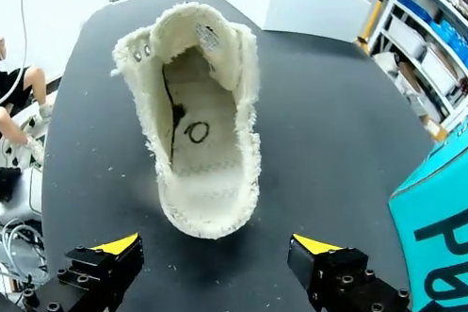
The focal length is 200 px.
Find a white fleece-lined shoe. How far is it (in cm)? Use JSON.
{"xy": [209, 147], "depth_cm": 16.4}
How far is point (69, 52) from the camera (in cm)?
105.9
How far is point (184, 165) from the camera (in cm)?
16.0
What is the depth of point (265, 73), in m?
0.244
